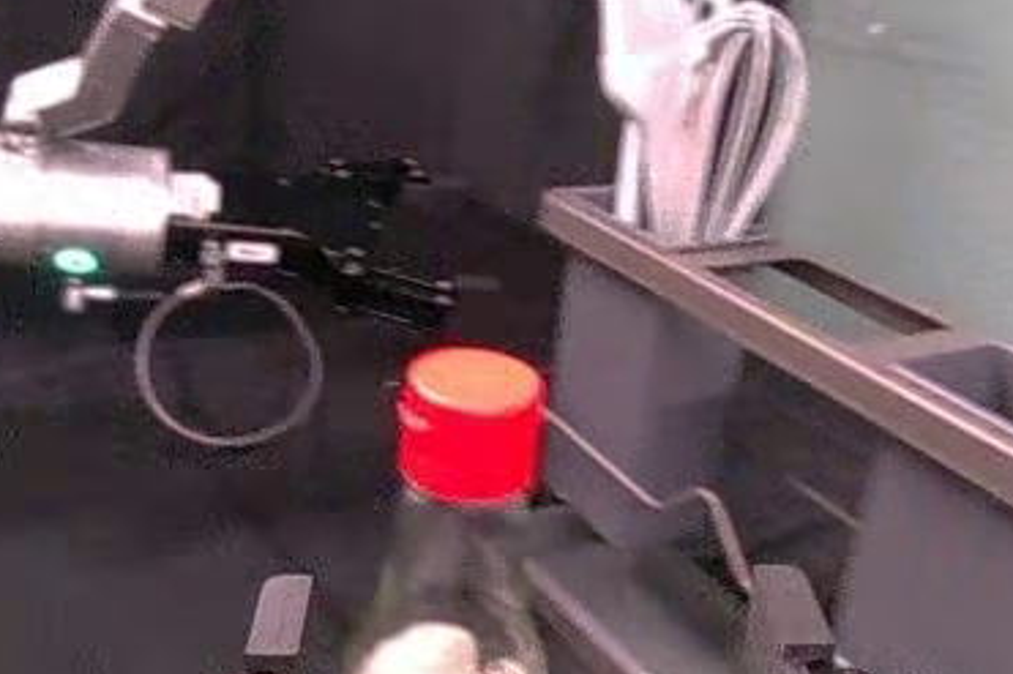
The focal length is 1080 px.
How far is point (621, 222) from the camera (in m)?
0.374
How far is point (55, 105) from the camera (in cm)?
42.2
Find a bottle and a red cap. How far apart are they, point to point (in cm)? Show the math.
Bottle: at (446, 664), depth ≈ 21.7 cm
Red cap: at (471, 399), depth ≈ 22.1 cm
Difference across the image ≈ 5.3 cm
Depth difference = 22.1 - 21.7 = 0.4 cm
Total distance = √(difference across the image² + depth difference²) = √(5.3² + 0.4²) = 5.3 cm
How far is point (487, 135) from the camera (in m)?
1.010
